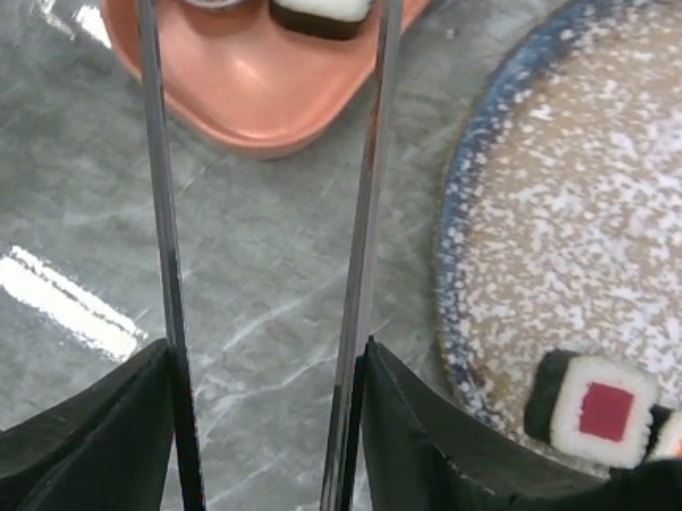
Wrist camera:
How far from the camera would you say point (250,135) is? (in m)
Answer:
0.267 meters
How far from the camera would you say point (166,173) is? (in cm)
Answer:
26.6 centimeters
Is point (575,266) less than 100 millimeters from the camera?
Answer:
No
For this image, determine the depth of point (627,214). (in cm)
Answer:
28.6 centimeters
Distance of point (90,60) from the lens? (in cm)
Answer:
26.3 centimeters
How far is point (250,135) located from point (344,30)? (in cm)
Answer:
5.7 centimeters
